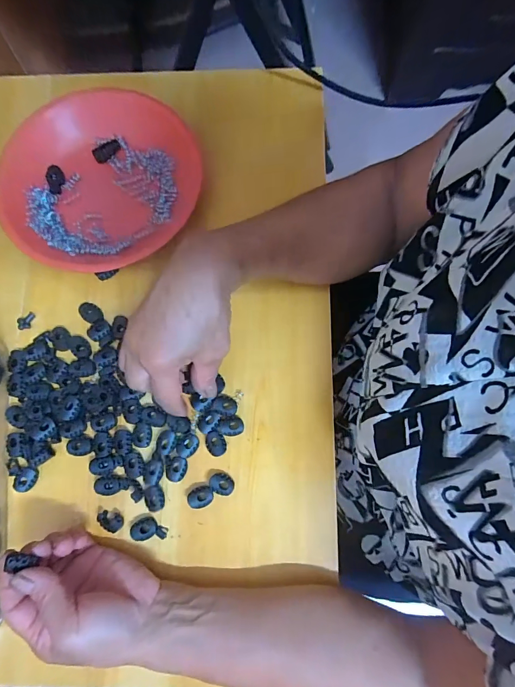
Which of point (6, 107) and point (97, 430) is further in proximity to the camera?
point (6, 107)

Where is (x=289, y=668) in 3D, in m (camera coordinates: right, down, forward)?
(0.021, 0.220, 0.216)

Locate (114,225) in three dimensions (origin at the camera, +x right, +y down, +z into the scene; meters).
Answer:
(-0.145, -0.113, 0.379)

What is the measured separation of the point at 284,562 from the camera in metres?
0.28

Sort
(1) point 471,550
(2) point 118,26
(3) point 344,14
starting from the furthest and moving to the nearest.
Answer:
(3) point 344,14 > (2) point 118,26 > (1) point 471,550

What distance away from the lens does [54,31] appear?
42.40 inches

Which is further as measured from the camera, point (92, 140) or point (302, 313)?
point (92, 140)

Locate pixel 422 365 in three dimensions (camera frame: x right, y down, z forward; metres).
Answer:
(0.099, 0.017, 0.226)

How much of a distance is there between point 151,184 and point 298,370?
0.24m

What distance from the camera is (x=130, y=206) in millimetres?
384

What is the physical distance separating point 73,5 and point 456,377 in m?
1.26

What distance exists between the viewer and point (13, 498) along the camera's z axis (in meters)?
0.29

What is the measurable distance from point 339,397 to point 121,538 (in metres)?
0.24

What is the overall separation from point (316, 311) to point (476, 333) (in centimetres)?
16.5

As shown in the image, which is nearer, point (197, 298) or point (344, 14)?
point (197, 298)

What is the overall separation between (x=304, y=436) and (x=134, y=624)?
195 mm

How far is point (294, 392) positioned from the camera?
0.34 m

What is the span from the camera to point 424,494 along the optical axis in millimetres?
203

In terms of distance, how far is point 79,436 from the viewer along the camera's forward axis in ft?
1.01

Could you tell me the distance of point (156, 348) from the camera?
0.25 meters

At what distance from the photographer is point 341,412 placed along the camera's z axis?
0.35 m

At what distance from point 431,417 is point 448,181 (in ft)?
0.53

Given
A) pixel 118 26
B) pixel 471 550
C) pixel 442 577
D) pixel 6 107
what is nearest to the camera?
pixel 471 550
